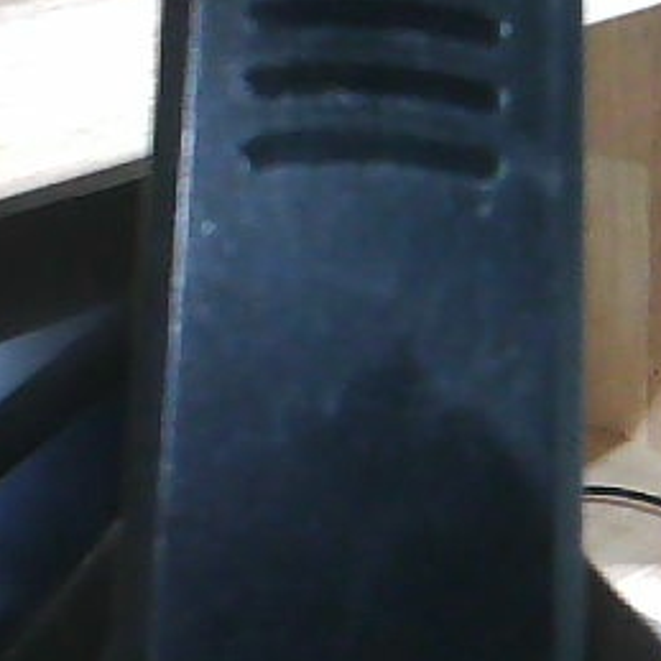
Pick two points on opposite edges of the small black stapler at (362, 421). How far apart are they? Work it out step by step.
Physical size ≈ 3.1 cm
Edges: (138, 416), (579, 426)
Apparent size = √((579 - 138)² + (426 - 416)²) = 441 px
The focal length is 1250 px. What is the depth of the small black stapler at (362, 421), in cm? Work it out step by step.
Distance = focal length × physical size / apparent size = 1250 × 3.1 / 441 = 8.8 cm
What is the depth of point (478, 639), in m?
0.09
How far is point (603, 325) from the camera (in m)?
0.78
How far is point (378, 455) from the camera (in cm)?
8.7
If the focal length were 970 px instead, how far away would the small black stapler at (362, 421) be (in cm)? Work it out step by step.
Distance = focal length × physical size / apparent size = 970 × 3.1 / 441 = 6.8 cm
